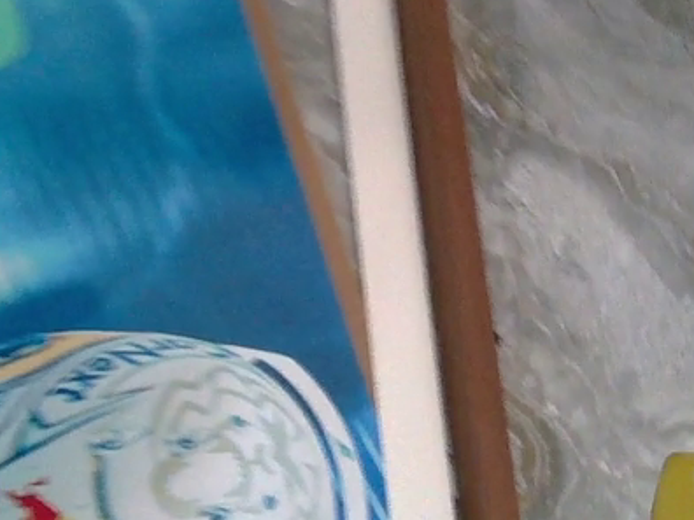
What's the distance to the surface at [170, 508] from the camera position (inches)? 8.3in or so.
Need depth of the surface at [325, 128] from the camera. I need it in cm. Around 24.5cm.
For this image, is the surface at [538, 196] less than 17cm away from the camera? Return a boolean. false
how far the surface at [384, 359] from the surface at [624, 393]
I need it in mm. It comes to 112mm.
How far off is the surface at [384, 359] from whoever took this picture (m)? Estimated at 0.245m.
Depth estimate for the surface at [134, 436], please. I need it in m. I'd estimate 0.208m.
